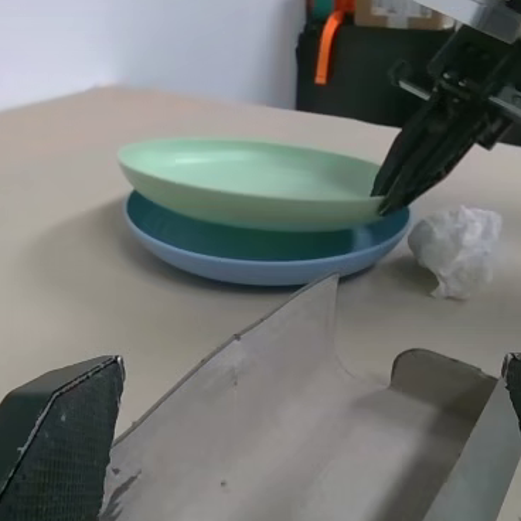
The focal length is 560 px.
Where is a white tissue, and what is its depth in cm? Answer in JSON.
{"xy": [453, 242], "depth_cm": 30.5}
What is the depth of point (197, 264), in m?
0.31
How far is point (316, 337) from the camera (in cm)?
22.8
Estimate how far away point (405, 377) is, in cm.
23.4
